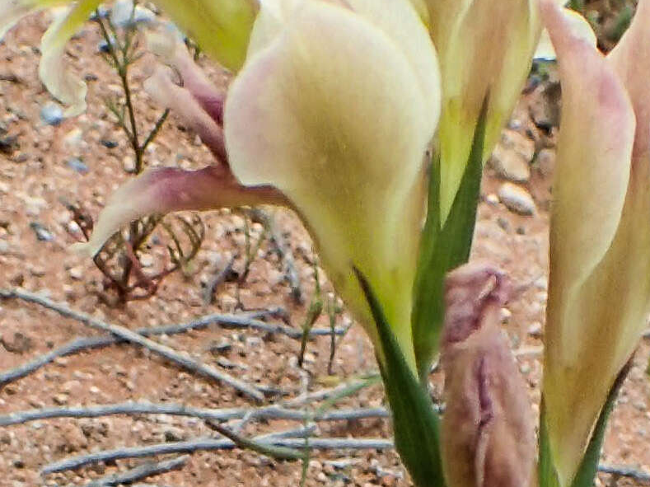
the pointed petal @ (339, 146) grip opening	2 centimetres
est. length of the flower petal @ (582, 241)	5 centimetres
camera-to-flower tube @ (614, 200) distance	23 centimetres
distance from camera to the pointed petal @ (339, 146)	22 centimetres
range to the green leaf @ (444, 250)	24 centimetres
